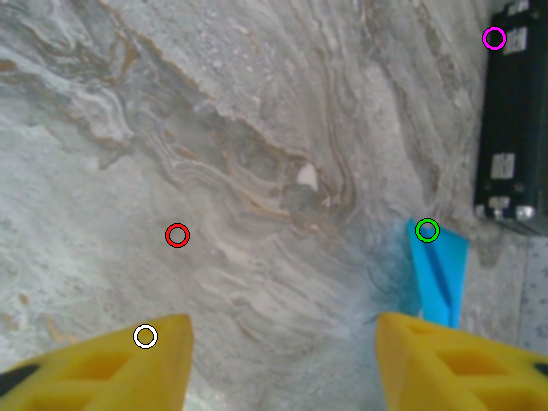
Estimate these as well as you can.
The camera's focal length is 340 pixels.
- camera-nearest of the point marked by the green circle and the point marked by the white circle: point marked by the white circle
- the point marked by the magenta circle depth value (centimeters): 45.6
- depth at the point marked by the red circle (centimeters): 17.9
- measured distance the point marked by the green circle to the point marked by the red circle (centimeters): 25.5
